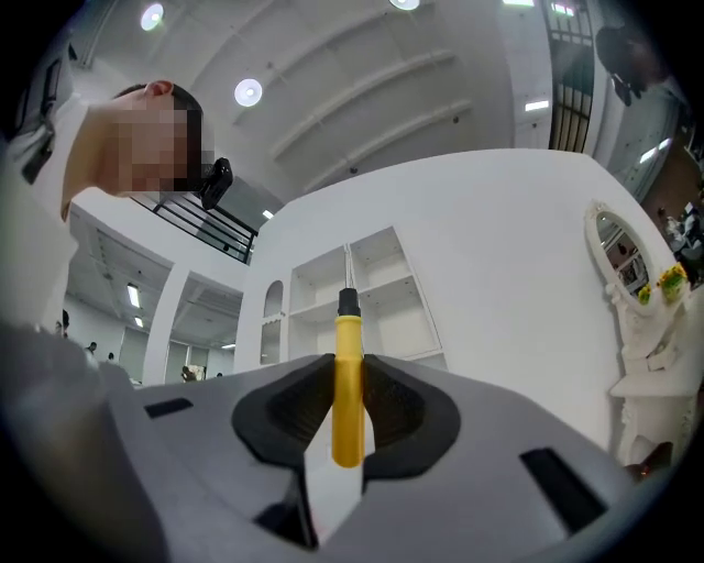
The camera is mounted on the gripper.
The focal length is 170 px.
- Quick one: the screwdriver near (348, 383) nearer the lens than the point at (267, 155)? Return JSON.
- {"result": true}
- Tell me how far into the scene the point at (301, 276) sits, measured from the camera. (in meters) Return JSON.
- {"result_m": 1.116}
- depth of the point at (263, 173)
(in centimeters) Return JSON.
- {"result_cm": 368.4}
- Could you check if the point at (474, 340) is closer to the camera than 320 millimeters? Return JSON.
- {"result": false}
